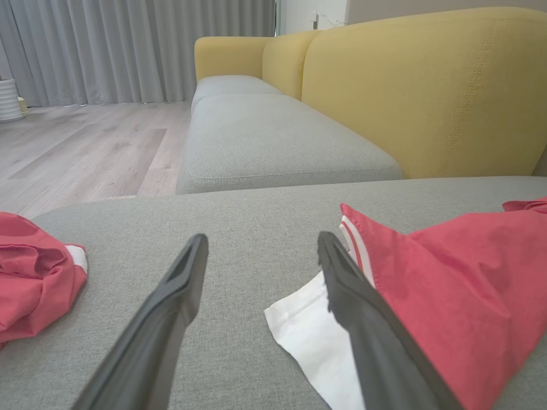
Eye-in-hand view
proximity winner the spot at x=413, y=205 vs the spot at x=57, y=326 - The spot at x=57, y=326
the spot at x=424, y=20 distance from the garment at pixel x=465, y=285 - 0.791 m
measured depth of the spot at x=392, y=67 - 0.818 m
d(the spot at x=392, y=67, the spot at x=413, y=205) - 0.580 m
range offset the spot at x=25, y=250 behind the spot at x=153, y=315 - 0.155 m
